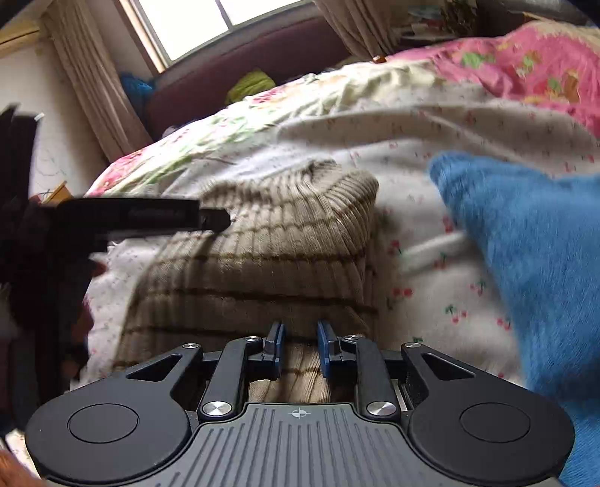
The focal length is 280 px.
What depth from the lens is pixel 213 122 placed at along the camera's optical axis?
90.7 cm

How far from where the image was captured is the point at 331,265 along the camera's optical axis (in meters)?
0.159

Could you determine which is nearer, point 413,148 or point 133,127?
point 413,148

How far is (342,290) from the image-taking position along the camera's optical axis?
0.152 m

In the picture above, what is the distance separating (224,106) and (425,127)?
1.969 m

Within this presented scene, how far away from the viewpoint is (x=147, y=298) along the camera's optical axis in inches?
7.04

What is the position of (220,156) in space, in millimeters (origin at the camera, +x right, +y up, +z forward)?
(-149, 164, 493)

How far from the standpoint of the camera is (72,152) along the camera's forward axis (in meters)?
1.685

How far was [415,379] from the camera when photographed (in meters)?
0.065

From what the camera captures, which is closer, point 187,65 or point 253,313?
point 253,313

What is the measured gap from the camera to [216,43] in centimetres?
170.8

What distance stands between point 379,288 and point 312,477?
0.147 metres

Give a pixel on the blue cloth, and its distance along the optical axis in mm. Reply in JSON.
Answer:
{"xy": [532, 255], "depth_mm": 96}

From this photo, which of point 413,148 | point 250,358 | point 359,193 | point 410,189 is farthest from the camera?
point 413,148

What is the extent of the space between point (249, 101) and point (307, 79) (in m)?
0.217

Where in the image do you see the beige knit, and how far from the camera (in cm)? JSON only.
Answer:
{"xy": [270, 239], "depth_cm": 18.0}

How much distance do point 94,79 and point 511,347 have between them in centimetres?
272.9

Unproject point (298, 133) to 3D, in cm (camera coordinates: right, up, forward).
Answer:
(-0.2, 17.6, 42.6)

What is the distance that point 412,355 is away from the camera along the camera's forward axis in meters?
0.074
